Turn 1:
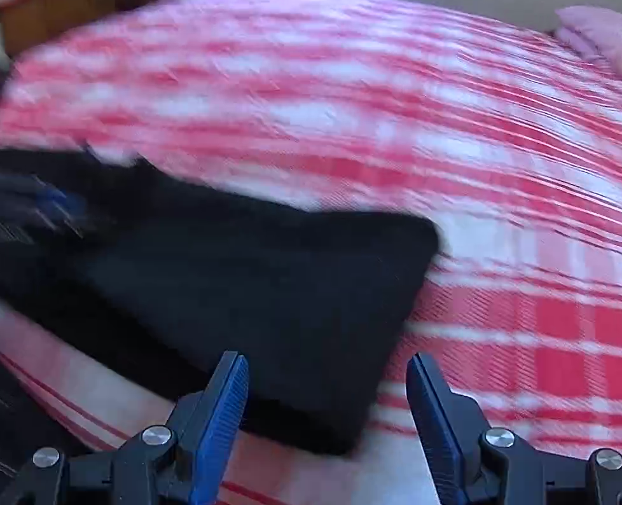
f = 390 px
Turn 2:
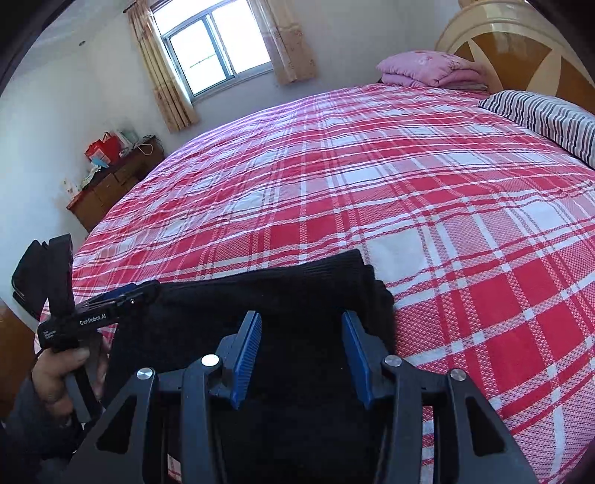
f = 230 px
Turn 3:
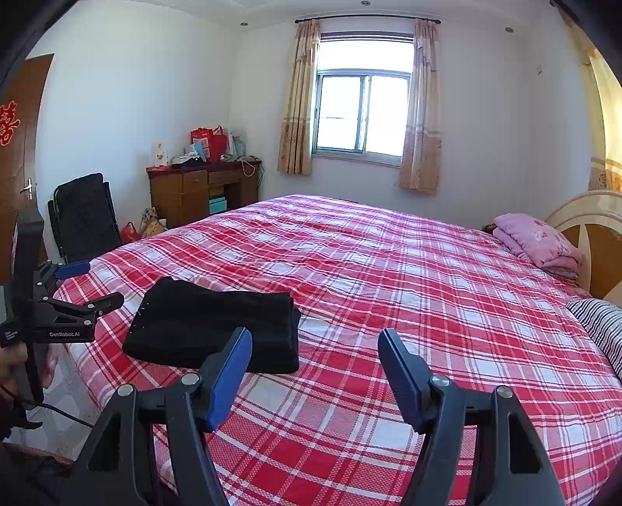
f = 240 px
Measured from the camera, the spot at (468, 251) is 863 millimeters away.
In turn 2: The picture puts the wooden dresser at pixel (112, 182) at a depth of 1482 millimeters.
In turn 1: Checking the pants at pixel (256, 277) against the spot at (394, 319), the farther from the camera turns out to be the pants at pixel (256, 277).
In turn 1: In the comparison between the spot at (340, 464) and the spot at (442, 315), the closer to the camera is the spot at (340, 464).
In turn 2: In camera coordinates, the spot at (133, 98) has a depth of 1646 millimeters.
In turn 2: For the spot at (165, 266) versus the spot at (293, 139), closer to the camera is the spot at (165, 266).
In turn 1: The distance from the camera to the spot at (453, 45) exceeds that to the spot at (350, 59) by 150 millimeters.
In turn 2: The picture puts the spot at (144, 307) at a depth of 198 millimeters.
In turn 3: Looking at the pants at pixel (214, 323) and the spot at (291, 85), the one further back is the spot at (291, 85).
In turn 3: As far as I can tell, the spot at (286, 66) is 2006 millimeters from the camera.
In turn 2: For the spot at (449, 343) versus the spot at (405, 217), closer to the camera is the spot at (449, 343).
